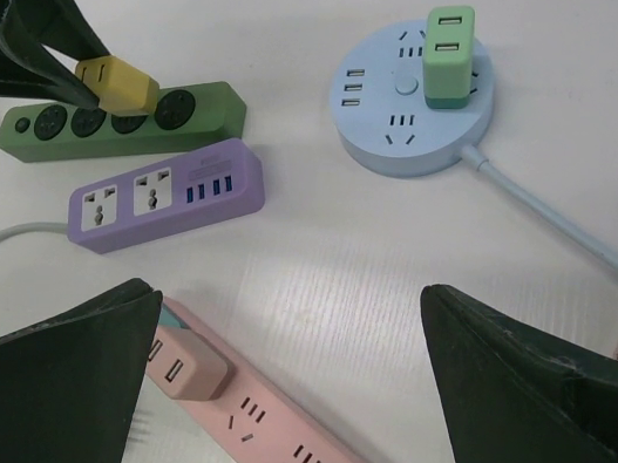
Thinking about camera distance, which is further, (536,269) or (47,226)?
(47,226)

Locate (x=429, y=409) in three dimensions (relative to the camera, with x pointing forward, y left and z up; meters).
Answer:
(0.265, -0.070, -0.103)

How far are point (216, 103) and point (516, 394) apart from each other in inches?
12.43

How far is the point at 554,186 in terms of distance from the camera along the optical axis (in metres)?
0.284

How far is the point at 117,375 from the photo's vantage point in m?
0.117

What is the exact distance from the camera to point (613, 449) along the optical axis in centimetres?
6.1

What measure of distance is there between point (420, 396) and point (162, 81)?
345mm

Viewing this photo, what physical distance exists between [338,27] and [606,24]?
0.189 m

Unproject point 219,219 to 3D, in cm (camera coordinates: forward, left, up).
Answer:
(34.6, 6.7, 0.9)

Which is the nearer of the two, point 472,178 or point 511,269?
point 511,269

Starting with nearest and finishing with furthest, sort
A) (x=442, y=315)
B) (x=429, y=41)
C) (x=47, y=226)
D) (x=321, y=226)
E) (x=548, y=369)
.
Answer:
(x=548, y=369) < (x=442, y=315) < (x=429, y=41) < (x=321, y=226) < (x=47, y=226)

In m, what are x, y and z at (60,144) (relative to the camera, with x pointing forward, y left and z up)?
(0.400, 0.221, 0.077)

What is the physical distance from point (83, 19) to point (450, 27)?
0.224 meters

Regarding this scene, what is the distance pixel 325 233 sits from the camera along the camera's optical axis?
32.1cm

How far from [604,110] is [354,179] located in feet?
0.531

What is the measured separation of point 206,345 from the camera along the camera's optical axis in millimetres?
274

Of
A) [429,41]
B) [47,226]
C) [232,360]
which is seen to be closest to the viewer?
[429,41]

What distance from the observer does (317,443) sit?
25.1 centimetres

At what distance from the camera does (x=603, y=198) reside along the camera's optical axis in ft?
0.899

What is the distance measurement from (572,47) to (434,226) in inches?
6.07

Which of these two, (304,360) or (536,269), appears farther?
(304,360)

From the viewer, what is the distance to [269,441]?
25.9 cm

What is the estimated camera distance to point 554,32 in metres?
0.318
